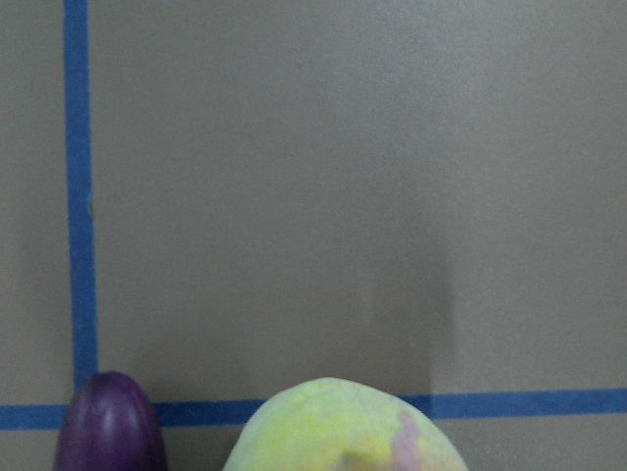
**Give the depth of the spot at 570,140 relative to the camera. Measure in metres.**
0.183

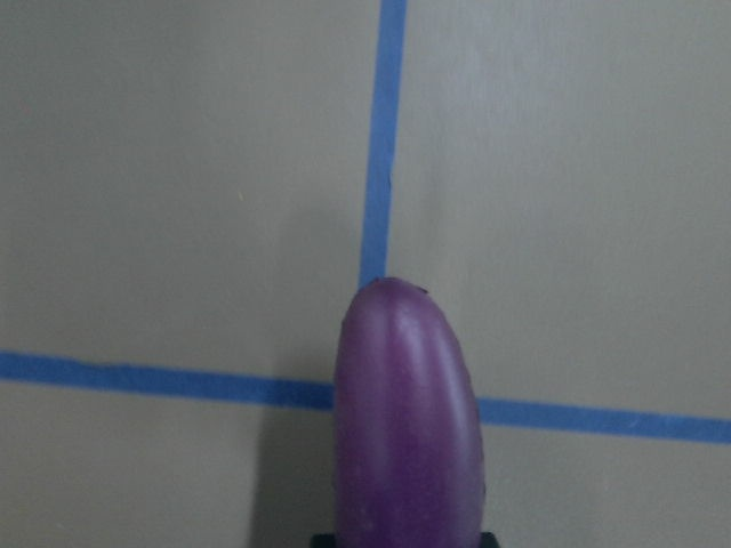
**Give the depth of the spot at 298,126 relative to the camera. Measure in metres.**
0.200

